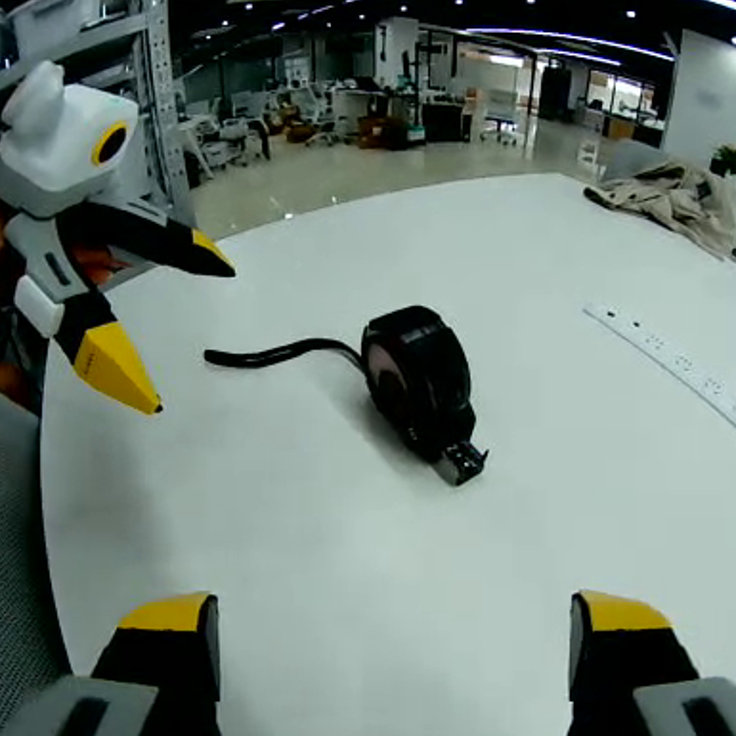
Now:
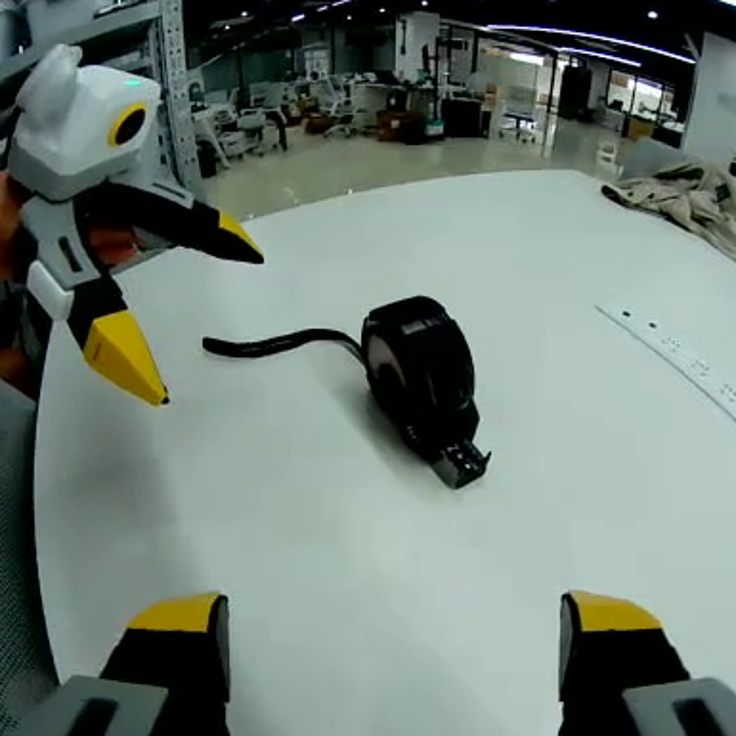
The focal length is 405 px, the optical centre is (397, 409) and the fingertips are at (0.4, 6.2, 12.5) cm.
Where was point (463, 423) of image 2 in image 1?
[461, 424]
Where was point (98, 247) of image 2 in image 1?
[83, 264]
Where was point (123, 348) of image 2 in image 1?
[116, 359]
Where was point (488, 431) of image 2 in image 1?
[485, 431]
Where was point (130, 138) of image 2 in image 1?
[111, 157]
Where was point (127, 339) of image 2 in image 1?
[119, 350]
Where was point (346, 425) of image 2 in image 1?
[348, 430]
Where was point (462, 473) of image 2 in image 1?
[462, 471]
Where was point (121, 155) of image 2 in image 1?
[101, 174]
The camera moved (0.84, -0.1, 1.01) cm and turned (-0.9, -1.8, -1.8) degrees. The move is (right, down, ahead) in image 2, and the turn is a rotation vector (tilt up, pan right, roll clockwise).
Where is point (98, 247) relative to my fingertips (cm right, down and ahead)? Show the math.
Same point in image 1: (83, 264)
Lens distortion: too large to triangulate
Depth by eye: about 18.7 cm
Right of the camera: about -18.6 cm
Down from the camera: about -10.1 cm
From the fingertips = (right, down, depth) - fingertips = (-18.6, -10.1, 18.7) - (0.4, 6.2, 12.5) = (-19.0, -16.3, 6.2) cm
Between the fingers? no
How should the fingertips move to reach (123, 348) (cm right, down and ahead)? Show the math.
Same point in image 1: (116, 359)
Lens distortion: too large to triangulate
Depth by eye: about 14.9 cm
Right of the camera: about -12.2 cm
Down from the camera: about -2.7 cm
From the fingertips = (right, down, depth) - fingertips = (-12.2, -2.7, 14.9) - (0.4, 6.2, 12.5) = (-12.6, -8.9, 2.4) cm
Between the fingers? no
